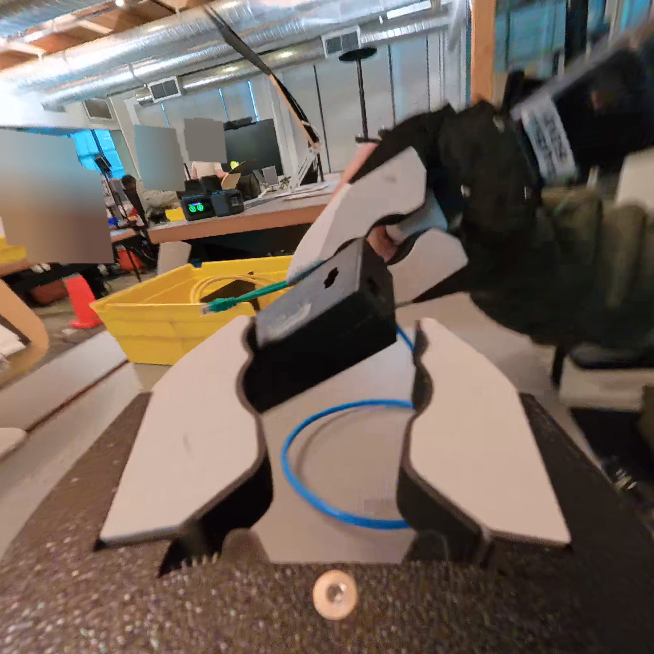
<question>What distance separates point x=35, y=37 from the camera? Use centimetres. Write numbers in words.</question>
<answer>Four hundred sixty-three centimetres.</answer>
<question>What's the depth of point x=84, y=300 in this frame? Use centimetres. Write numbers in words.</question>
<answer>Three hundred eleven centimetres.</answer>
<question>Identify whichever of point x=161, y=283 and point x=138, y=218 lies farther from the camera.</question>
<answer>Point x=138, y=218.</answer>
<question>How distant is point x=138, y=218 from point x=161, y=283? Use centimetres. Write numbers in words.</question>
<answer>Three hundred eighty centimetres.</answer>
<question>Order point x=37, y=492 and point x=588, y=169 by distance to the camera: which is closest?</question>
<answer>Point x=588, y=169.</answer>
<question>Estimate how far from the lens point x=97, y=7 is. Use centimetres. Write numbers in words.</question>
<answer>Four hundred thirty-seven centimetres.</answer>
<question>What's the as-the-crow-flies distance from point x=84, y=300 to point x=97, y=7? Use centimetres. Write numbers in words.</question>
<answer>Three hundred sixty-two centimetres.</answer>
